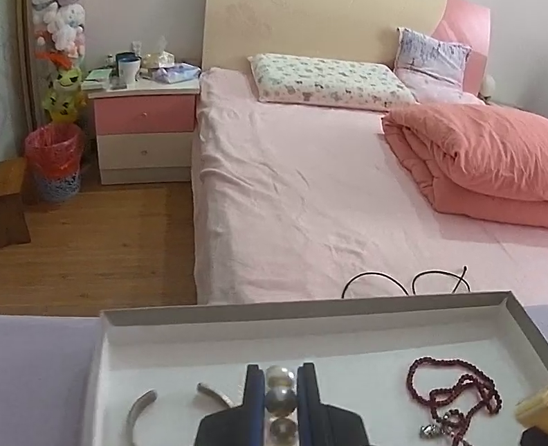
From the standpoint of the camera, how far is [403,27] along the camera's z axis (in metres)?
1.904

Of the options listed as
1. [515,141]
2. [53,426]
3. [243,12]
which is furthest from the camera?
[243,12]

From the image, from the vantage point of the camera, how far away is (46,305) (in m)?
1.218

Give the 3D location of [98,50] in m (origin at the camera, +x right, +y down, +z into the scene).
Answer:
(-0.826, -0.841, 1.789)

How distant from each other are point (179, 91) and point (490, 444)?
1.681m

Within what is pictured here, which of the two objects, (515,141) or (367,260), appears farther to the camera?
(515,141)

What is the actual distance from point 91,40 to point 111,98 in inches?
16.37

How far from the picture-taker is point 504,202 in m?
1.058

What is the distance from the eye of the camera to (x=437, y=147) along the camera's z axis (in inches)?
43.81

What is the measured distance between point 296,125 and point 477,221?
2.249 feet

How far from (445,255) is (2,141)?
5.795ft

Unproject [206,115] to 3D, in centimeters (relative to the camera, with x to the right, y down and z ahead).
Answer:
(-24.2, -39.1, 149.0)

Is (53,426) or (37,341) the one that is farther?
(37,341)

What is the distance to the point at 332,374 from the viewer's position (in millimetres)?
275

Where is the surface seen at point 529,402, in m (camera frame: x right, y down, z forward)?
(0.139, 0.093, 0.185)

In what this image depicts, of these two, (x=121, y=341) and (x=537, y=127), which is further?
(x=537, y=127)

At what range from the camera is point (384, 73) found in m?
1.832

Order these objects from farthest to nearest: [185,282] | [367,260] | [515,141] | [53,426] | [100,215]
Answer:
[100,215] > [185,282] > [515,141] > [367,260] > [53,426]

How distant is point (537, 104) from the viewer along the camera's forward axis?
7.616 feet

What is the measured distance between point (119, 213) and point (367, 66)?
4.228 feet

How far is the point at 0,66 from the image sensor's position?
4.784 ft

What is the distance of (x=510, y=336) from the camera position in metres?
0.311

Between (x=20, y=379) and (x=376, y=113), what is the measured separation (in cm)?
162.7
